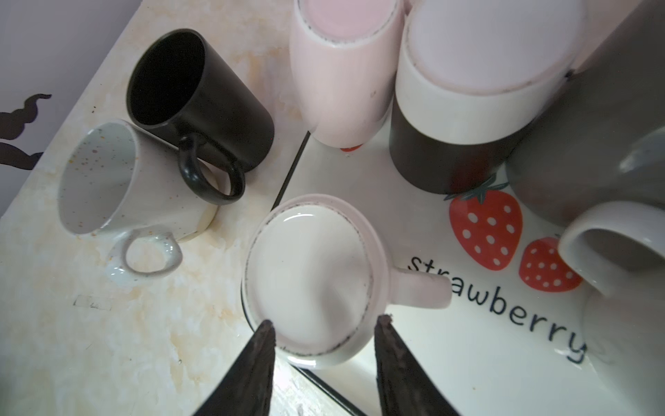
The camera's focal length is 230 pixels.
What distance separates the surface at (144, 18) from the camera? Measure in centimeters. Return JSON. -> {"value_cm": 39.0}
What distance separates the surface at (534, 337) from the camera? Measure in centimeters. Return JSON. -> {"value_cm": 14.8}
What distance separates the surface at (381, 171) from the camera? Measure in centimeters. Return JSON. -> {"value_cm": 20.3}
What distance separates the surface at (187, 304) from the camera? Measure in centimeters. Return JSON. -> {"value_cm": 23.7}
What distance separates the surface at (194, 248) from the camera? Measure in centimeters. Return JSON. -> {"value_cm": 25.0}
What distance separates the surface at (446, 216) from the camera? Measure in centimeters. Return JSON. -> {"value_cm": 17.9}
